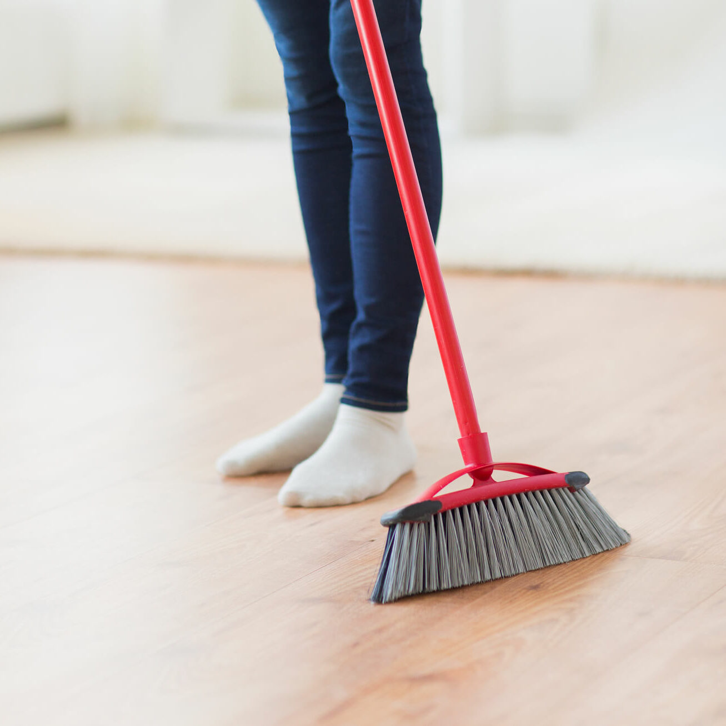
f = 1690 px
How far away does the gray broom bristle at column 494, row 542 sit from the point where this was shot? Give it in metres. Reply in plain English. The camera sees the gray broom bristle at column 494, row 542 at a depth of 2.07 m.
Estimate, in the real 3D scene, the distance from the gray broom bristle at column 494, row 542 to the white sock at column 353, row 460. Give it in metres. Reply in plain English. The Euclidean distance from the gray broom bristle at column 494, row 542 to the white sock at column 353, row 460 measures 0.36 m.
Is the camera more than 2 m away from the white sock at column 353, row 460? Yes
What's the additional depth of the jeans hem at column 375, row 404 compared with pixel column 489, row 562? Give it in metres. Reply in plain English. The range offset of the jeans hem at column 375, row 404 beyond pixel column 489, row 562 is 0.34 m.
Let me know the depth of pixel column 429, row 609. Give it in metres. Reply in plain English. Along the camera's viewing axis, pixel column 429, row 609 is 2.00 m out.
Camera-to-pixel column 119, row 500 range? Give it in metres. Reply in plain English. The depth of pixel column 119, row 500 is 2.37 m.
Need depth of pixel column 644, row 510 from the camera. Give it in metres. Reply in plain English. From the lens, pixel column 644, row 510 is about 2.27 m away.
